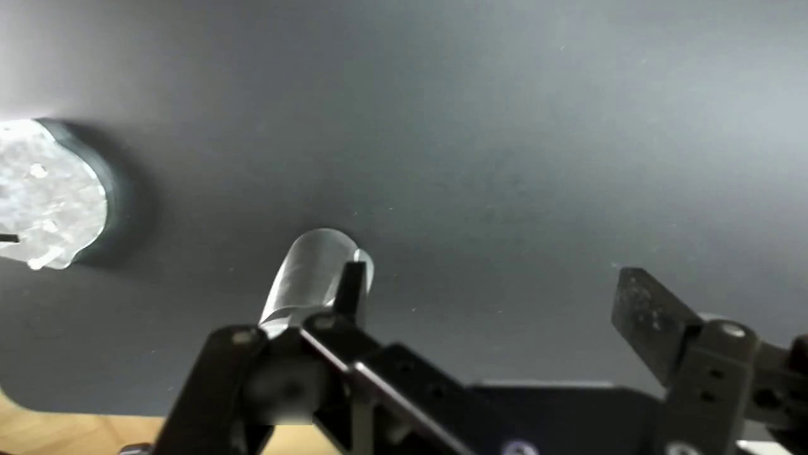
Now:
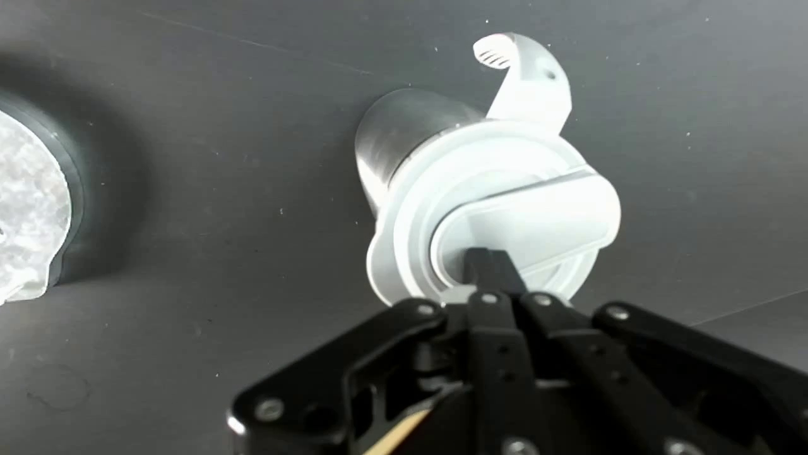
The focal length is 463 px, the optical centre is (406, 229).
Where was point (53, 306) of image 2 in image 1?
[63, 275]
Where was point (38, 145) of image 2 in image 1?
[99, 188]
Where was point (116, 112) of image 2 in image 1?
[152, 182]
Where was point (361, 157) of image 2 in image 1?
[286, 262]
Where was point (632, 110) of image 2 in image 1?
[467, 286]
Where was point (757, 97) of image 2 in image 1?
[546, 305]
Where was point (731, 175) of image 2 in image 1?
[522, 345]
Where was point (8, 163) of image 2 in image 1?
[76, 191]
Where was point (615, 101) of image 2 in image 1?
[457, 278]
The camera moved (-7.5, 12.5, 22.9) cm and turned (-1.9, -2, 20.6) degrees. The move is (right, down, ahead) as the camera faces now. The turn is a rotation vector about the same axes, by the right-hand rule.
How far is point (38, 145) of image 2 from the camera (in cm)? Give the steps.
In image 1: (99, 188)
Lens distortion: small
With the camera's turn undone = (99, 188) rotated by (1.9, 2, -20.6) degrees = (124, 279)
Shift in y = 279 - 145 = 134 px
Pixels from centre = 279 - 229 = 50 px
Depth = (focal length * move down - pixels from centre * move ahead) / shift = (463 * 12.5 - 50 * 22.9) / 134 = (5787.5 - 1145) / 134 = 4642.5 / 134 = 34.6 cm
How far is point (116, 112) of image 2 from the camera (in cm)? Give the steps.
In image 1: (152, 182)
Lens distortion: small
With the camera's turn undone = (152, 182) rotated by (1.9, 2, -20.6) degrees = (169, 256)
Shift in y = 256 - 112 = 144 px
Pixels from centre = 256 - 229 = 27 px
Depth = (focal length * move down - pixels from centre * move ahead) / shift = (463 * 12.5 - 27 * 22.9) / 144 = (5787.5 - 618.3) / 144 = 5169.2 / 144 = 35.9 cm
